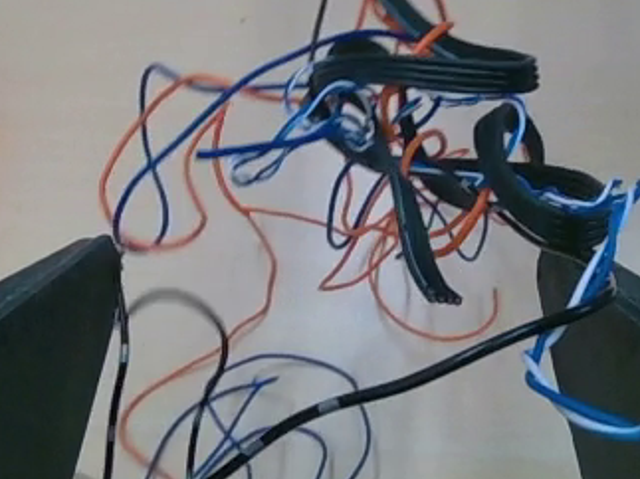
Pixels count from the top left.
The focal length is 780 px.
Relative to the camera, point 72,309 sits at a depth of 13.0 centimetres.
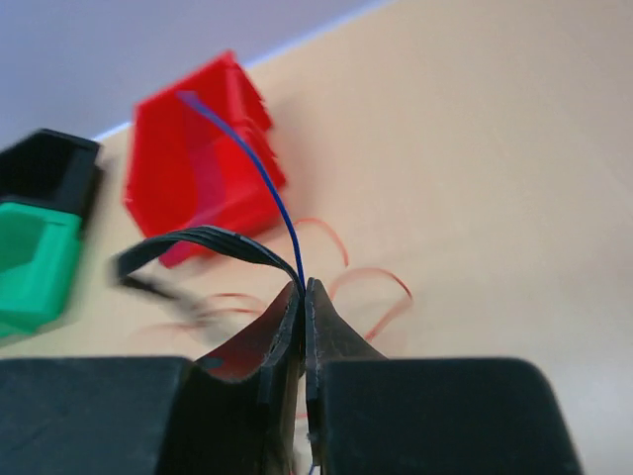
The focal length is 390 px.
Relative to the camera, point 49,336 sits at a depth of 39.4 centimetres.
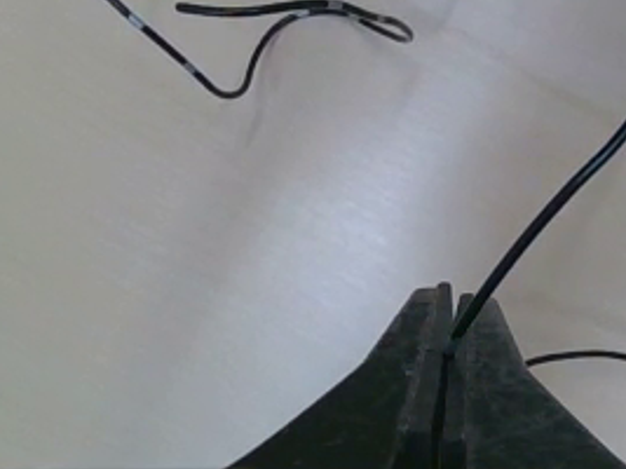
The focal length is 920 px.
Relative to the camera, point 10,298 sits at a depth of 22.9 centimetres.
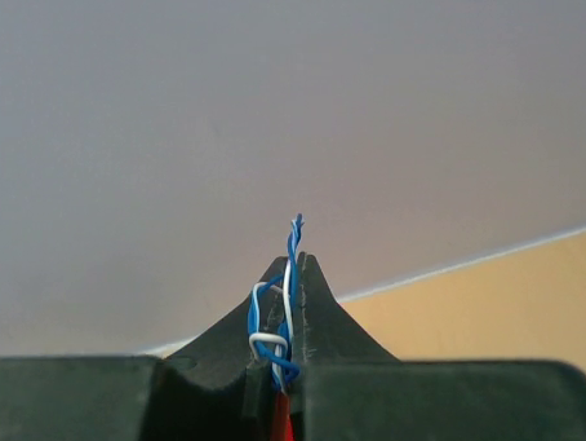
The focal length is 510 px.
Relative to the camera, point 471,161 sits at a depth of 61.0 centimetres.
